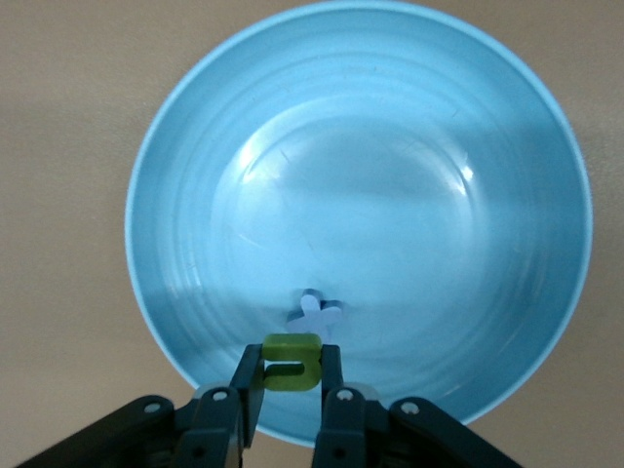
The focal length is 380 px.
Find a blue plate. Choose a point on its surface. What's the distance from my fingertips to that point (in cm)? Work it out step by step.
Where the fingertips would meet: at (291, 381), depth: about 16.4 cm
Blue plate: at (363, 153), depth: about 17.5 cm
Ahead = object depth - fingertip depth = 17.5 - 16.4 = 1.1 cm
Right of the fingertips: about 3.3 cm
Down from the fingertips: about -10.1 cm
Straight-line distance = sqrt(ahead^2 + right^2 + down^2) = sqrt(1.1^2 + 3.3^2 + (-10.1)^2) = 10.7 cm
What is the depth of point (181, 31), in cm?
17.0
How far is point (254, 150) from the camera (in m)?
0.175
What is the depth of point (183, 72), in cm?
17.4
